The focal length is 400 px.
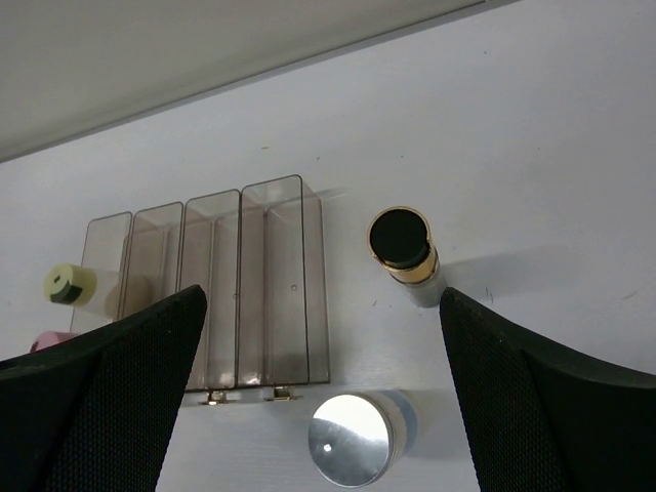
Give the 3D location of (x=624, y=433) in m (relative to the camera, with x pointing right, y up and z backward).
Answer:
(0.039, -0.026, -0.054)

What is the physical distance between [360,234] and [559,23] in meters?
0.346

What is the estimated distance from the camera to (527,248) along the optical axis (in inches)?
15.93

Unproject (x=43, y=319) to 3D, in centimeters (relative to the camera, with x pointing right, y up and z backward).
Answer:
(-43.9, -11.4, -59.5)

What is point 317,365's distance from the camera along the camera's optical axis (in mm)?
439

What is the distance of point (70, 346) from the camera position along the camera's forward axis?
0.291 feet

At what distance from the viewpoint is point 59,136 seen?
72.6 centimetres

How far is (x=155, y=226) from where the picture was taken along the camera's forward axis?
580 mm

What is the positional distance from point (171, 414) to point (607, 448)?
11.0 centimetres

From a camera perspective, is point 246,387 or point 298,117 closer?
point 246,387

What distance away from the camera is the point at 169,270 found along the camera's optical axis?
0.546 m

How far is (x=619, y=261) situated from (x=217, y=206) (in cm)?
44.7

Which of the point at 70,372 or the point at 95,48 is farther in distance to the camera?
the point at 95,48

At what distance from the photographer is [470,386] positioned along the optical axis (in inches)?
4.47

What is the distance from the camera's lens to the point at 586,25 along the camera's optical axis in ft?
1.513

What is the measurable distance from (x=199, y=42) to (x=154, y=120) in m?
0.163

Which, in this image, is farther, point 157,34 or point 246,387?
point 157,34
